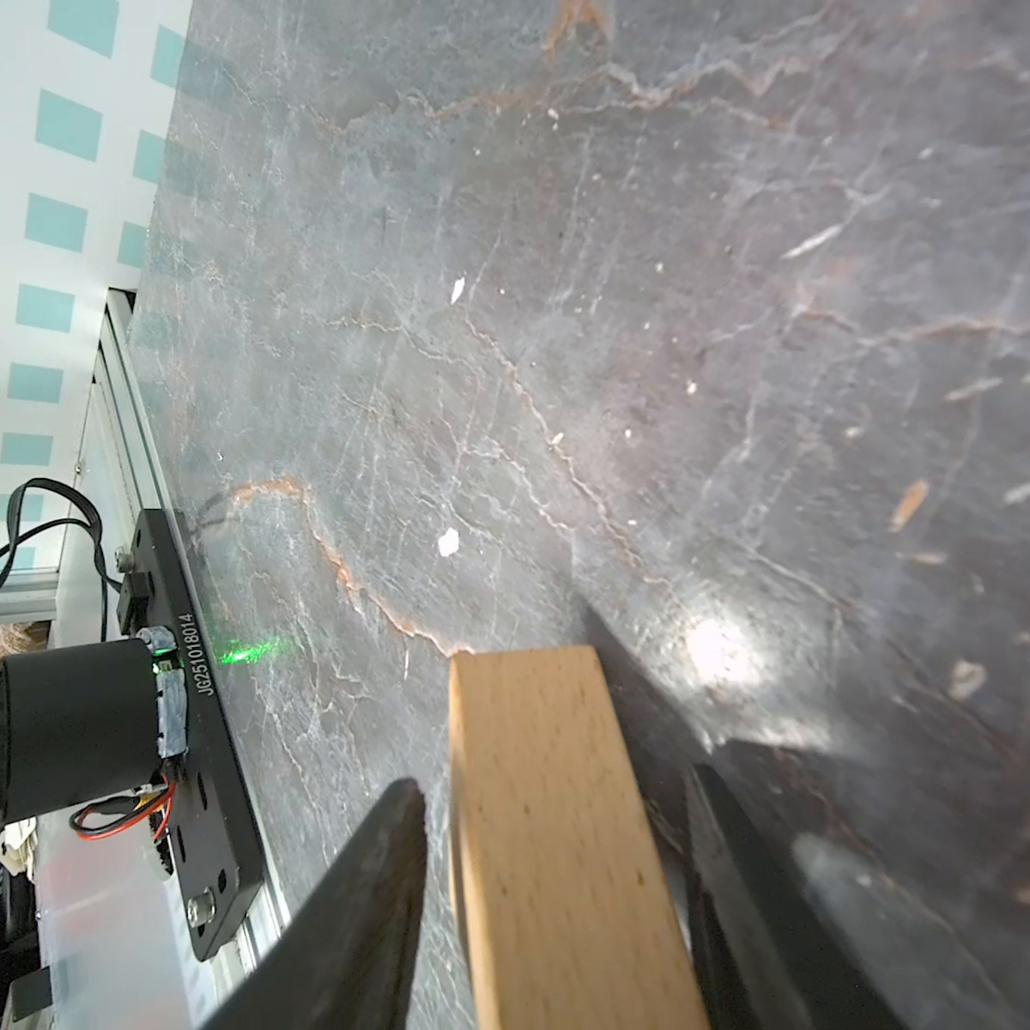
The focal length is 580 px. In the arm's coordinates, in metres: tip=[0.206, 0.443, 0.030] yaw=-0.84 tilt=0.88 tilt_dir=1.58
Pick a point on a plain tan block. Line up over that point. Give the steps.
Plain tan block: pixel (562, 829)
Where the gripper would land: (555, 827)
Offset right in the image ≈ 0.012 m
Offset up in the image ≈ 0.008 m
Image right, in the arm's axes = (cos(yaw), sin(yaw)) = (cos(-0.84), sin(-0.84)) = (0.667, -0.745)
Image up, in the arm's axes = (-sin(yaw), cos(yaw)) = (0.745, 0.667)
Move = offset right × image right + offset up × image up = 0.012 × (0.667, -0.745) + 0.008 × (0.745, 0.667) = (0.014, -0.004) m
Goal = tip + move = (0.206, 0.443) + (0.014, -0.004) = (0.220, 0.439) m
Length of the move = √(0.014² + (-0.004)²) = 0.015 m
Already lined up (within 0.02 m)? 0.015 < 0.02, so yes
